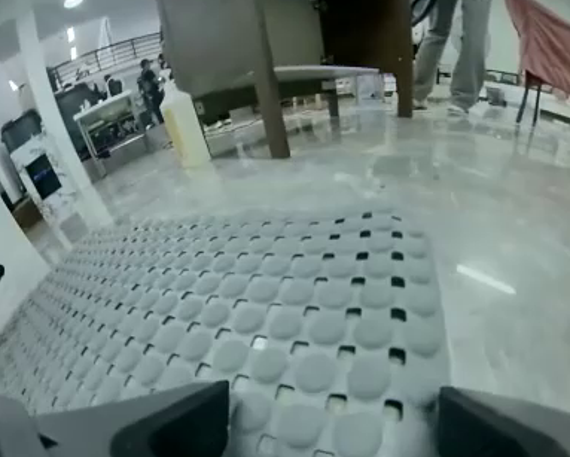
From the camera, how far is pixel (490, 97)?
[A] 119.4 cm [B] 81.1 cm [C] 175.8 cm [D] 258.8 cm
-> [D]
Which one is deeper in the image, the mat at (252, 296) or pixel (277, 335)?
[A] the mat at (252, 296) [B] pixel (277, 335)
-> [A]
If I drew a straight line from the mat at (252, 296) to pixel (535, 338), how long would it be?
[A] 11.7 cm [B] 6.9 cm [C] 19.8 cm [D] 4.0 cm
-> [C]
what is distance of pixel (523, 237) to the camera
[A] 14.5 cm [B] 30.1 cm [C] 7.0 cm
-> [A]
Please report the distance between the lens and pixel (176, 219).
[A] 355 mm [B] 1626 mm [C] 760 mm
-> [A]
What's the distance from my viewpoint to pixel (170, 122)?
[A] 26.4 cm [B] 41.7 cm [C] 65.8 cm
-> [C]
